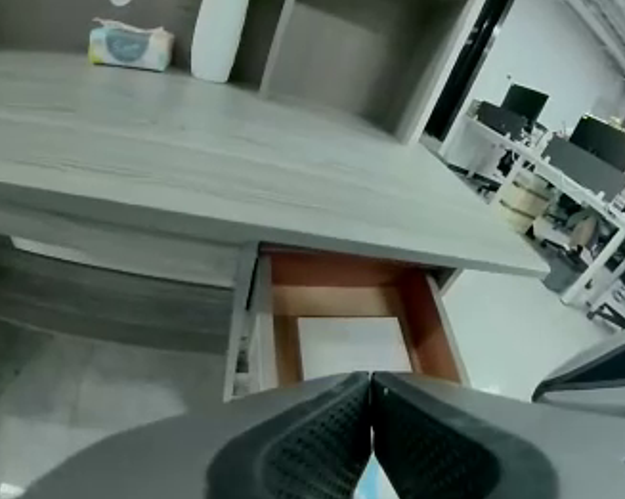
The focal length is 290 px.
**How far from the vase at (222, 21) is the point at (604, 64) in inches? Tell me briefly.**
The point at (604, 64) and the vase at (222, 21) are 195.0in apart.

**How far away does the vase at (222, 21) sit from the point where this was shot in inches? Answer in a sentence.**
The range from the camera to the vase at (222, 21) is 14.2in.

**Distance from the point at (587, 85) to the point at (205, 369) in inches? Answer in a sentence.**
In the real scene, the point at (205, 369) and the point at (587, 85) are separated by 196.7in, point to point.

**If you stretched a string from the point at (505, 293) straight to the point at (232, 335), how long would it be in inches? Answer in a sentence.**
distance from the point at (505, 293) to the point at (232, 335) is roughly 69.8in

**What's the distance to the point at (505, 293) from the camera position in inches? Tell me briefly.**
The camera is separated from the point at (505, 293) by 60.3in.

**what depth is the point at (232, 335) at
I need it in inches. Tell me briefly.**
Measured from the camera, the point at (232, 335) is 12.2in away.

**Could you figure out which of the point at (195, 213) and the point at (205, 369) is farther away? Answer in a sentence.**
Of the two, the point at (195, 213) and the point at (205, 369), the farther is the point at (205, 369).

